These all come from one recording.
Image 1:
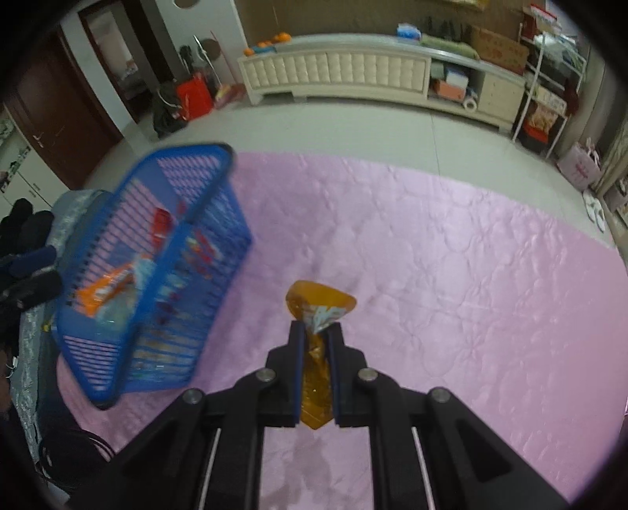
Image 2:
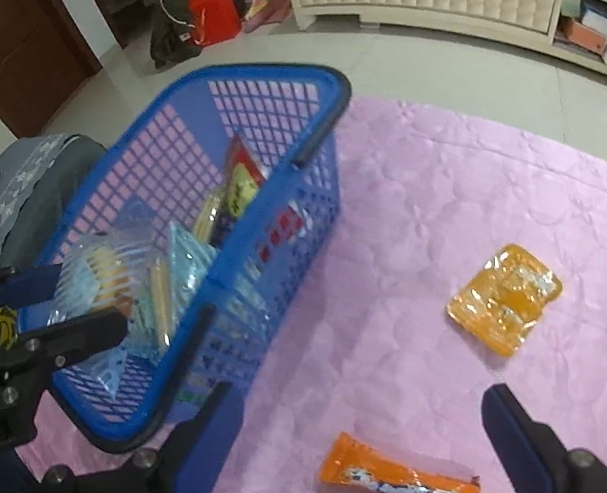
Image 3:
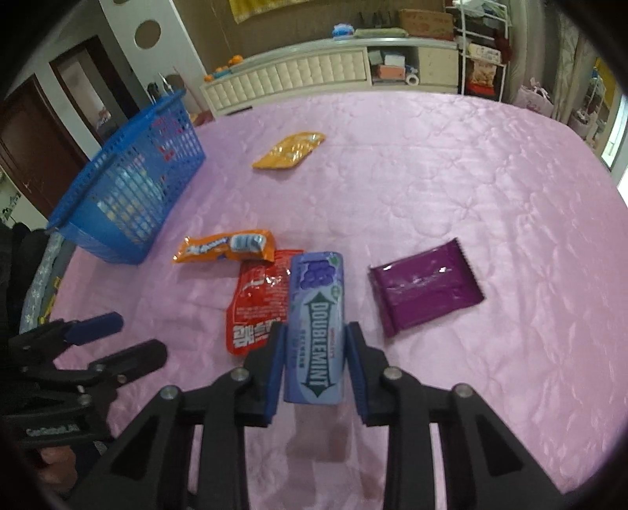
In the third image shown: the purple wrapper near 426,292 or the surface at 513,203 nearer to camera The closer one is the purple wrapper near 426,292.
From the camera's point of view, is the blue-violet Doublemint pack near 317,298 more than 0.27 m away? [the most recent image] no
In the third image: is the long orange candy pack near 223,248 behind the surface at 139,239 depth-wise no
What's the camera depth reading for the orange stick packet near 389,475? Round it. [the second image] I'd say 0.18 m.
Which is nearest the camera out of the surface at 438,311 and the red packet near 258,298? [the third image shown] The surface at 438,311 is closest.
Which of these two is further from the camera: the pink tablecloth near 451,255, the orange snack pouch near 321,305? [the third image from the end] The pink tablecloth sits farther back.
